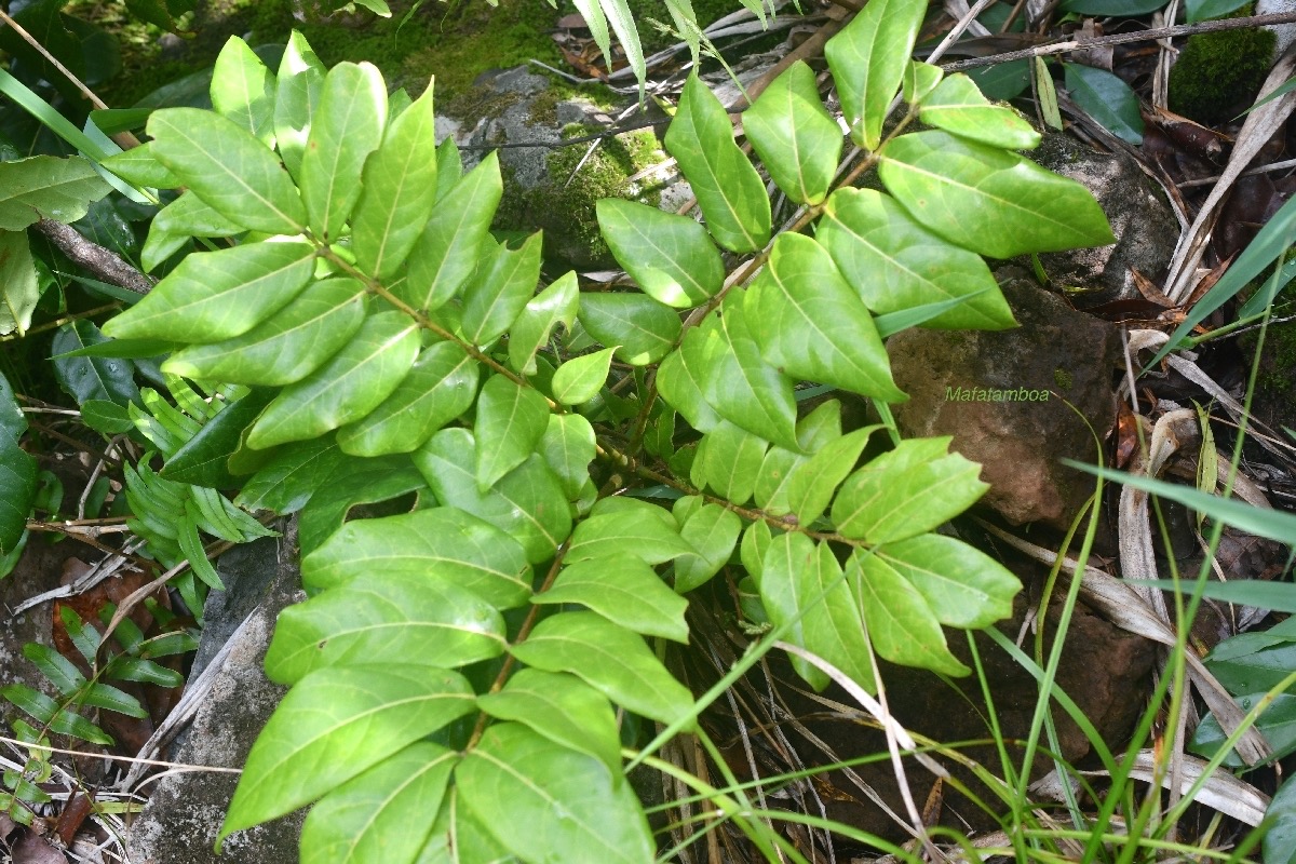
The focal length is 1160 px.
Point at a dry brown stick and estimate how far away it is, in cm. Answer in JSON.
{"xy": [95, 257], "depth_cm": 59.2}
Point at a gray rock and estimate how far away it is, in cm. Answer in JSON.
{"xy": [1016, 423], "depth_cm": 50.8}
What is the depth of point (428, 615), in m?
0.399
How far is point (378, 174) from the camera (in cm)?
41.6
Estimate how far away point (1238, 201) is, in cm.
58.1
